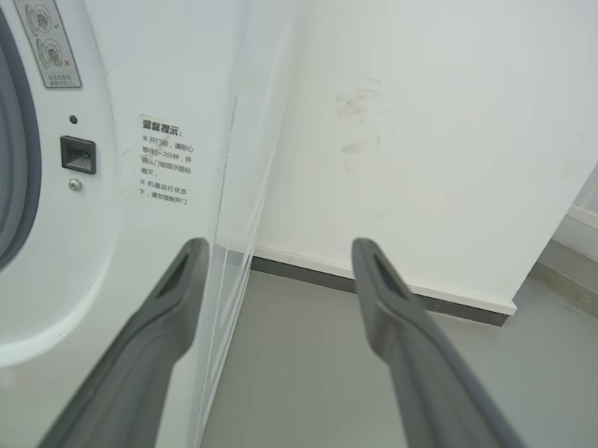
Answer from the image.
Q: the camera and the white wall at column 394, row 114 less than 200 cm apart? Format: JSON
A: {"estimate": true}
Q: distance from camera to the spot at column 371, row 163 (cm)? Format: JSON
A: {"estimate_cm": 84.1}
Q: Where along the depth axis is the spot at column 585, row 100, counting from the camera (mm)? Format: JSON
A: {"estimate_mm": 748}
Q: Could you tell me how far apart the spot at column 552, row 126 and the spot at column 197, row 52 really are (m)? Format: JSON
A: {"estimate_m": 0.831}
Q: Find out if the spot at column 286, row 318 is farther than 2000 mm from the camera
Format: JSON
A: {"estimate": false}
